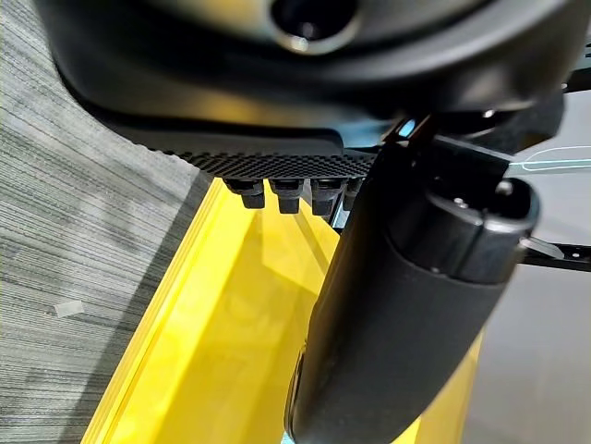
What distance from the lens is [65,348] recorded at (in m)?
0.518

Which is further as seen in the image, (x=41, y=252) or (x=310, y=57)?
(x=41, y=252)

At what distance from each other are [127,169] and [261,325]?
1.387 ft

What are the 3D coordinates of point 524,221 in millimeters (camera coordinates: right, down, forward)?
(40, -2, 51)

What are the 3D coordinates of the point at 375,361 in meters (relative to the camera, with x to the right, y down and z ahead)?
(0.018, 0.035, 0.074)

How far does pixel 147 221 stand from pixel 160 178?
9.7 centimetres

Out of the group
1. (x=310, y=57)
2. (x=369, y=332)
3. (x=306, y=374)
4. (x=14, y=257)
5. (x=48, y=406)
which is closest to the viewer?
(x=310, y=57)

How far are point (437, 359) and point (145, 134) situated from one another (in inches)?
3.39

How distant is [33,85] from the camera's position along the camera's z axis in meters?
0.446

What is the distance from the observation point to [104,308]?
557 mm

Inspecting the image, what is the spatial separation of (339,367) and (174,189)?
2.127 feet

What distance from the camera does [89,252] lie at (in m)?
0.529

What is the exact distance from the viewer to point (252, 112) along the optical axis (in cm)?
5.5

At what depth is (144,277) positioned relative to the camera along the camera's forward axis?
0.602m

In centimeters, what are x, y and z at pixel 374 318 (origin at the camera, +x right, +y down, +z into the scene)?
(1.6, 2.2, 6.8)

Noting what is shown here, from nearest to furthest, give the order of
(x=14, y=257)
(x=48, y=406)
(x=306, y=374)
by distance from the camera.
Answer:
(x=306, y=374), (x=14, y=257), (x=48, y=406)

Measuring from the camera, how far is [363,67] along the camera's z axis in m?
0.046

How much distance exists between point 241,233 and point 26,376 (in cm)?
45.2

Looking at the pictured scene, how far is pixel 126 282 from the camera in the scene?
0.580 meters

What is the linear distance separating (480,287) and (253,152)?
0.059 m

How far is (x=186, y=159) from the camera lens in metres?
0.076

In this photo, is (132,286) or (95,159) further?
(132,286)

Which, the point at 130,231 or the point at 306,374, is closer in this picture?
the point at 306,374
